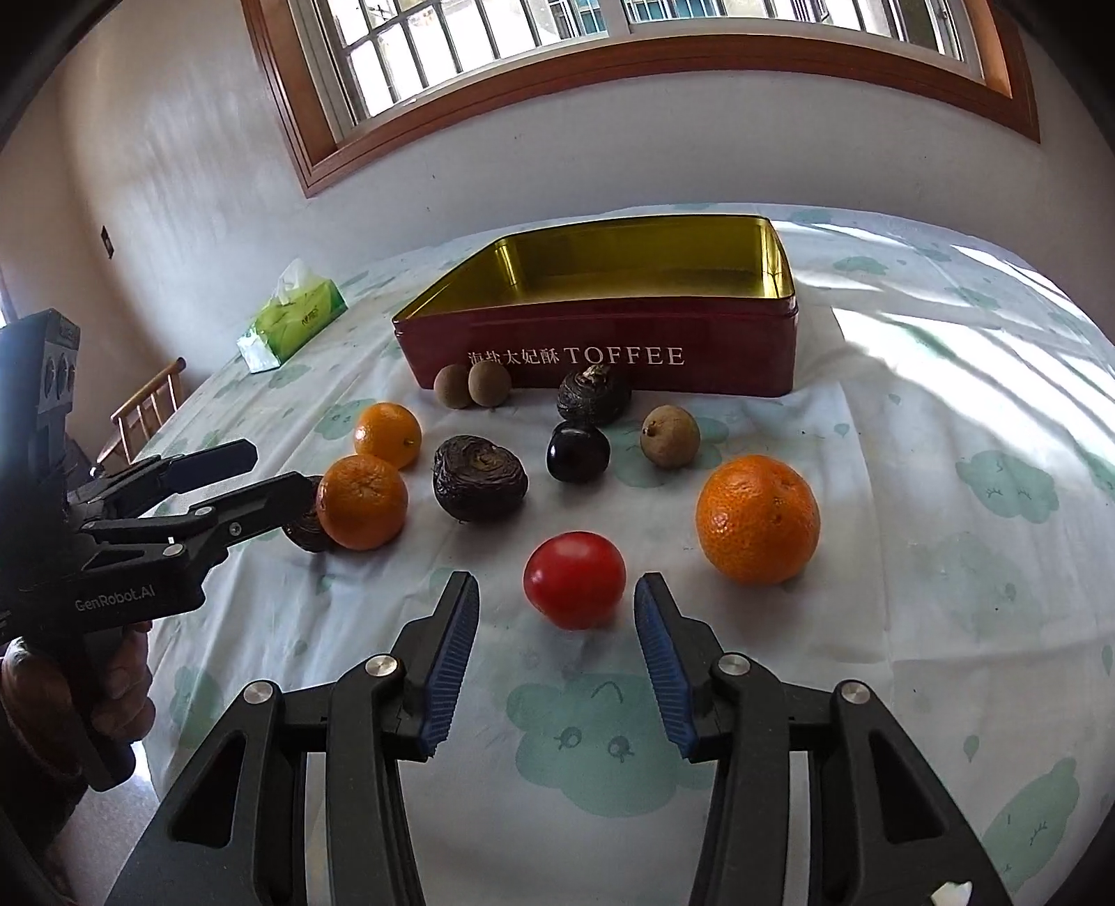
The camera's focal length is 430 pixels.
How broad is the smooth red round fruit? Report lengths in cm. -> Close to 3.0 cm.
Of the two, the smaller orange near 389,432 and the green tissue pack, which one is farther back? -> The green tissue pack is further.
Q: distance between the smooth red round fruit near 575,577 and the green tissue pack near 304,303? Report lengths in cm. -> I get 51.6 cm.
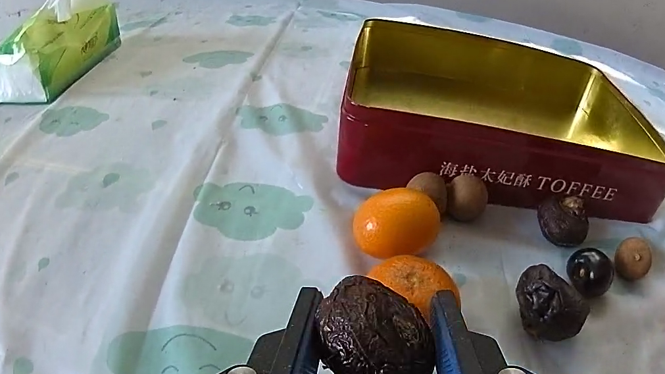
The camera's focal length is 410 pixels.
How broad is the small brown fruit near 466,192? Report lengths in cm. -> Close to 2.3 cm.
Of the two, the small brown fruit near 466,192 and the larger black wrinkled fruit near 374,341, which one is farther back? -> The small brown fruit is further.
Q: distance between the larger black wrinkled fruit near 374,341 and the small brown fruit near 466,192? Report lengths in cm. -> I get 13.5 cm.
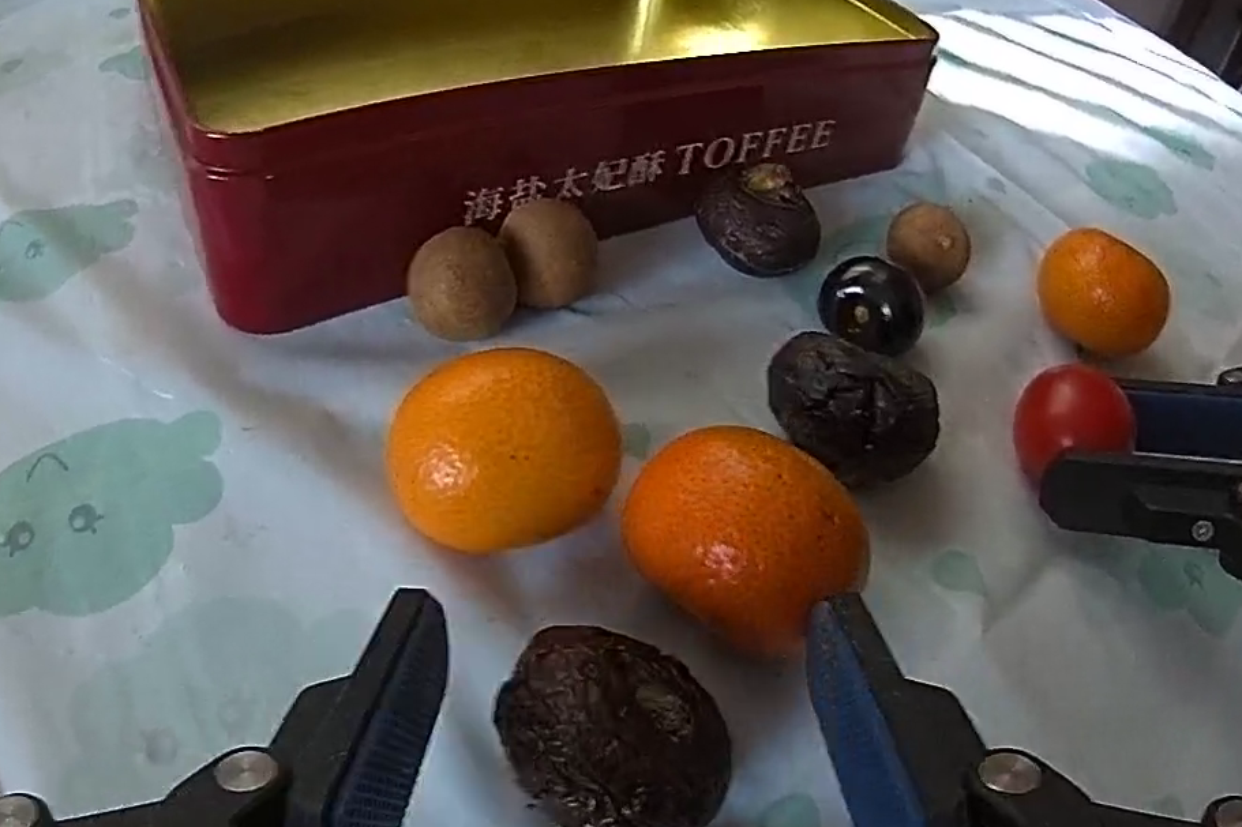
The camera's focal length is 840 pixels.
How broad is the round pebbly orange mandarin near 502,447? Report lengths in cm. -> Close to 4.1 cm.
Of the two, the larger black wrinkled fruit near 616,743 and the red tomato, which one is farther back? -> The red tomato is further.
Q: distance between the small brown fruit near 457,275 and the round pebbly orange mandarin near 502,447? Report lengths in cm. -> I get 5.3 cm.
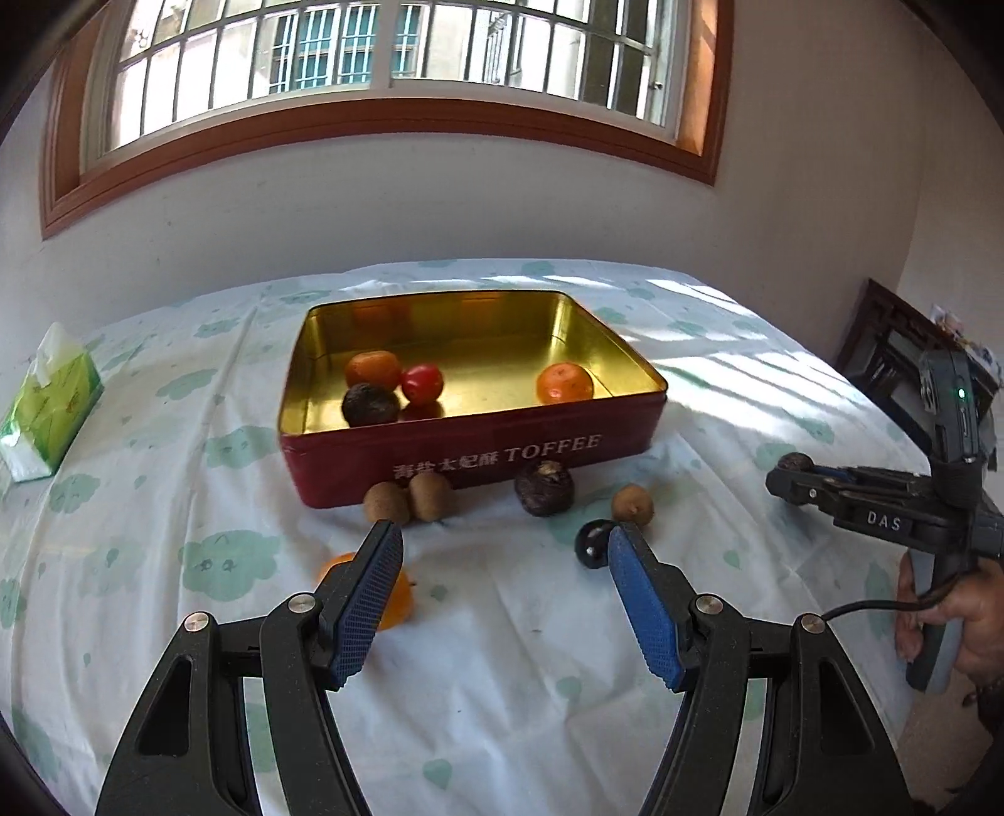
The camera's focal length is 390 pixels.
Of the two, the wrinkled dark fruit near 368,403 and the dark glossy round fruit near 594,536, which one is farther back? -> The wrinkled dark fruit is further.
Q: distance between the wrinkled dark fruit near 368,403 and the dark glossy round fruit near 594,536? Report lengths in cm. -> I get 15.2 cm.
